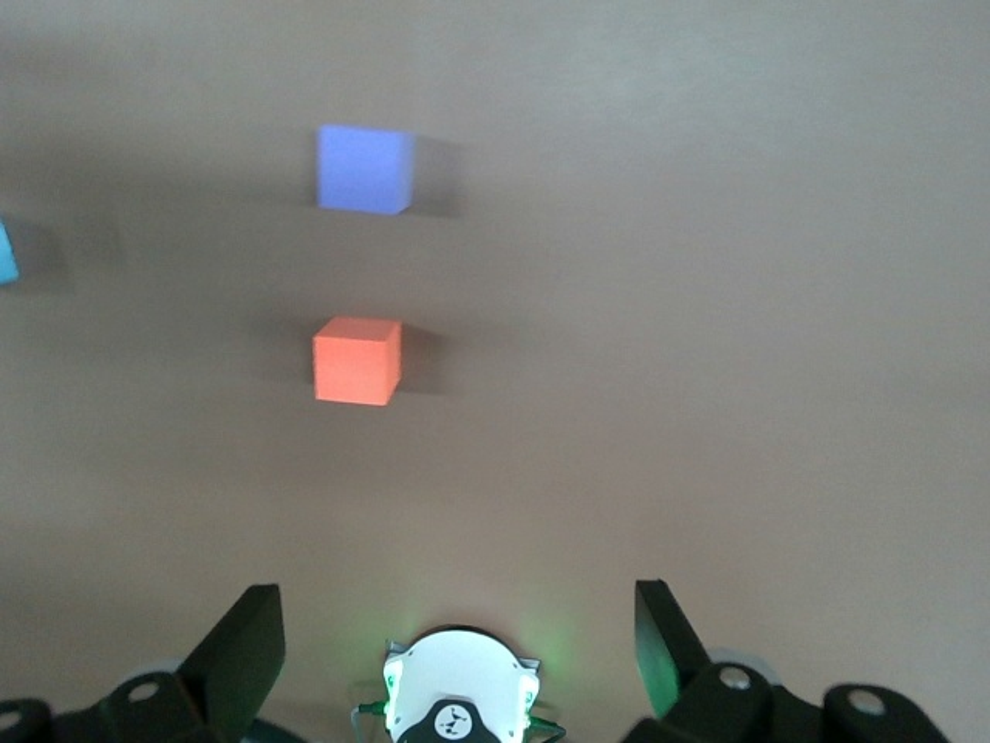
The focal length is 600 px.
**How would the gripper need to translate, in its own coordinates, for its tips to touch the orange block at x=358, y=358 in cm? Roughly is fine. Use signs: + is right and up and forward.**
-11, +3, +36

**How far is the purple block at x=364, y=167 displaced vertically from the end effector's aim, in the end effector frame in cm? Roughly is fine. Count up as positive.**
+18

**In order to align with the purple block at x=364, y=167, should the arm translate left or right?**
left

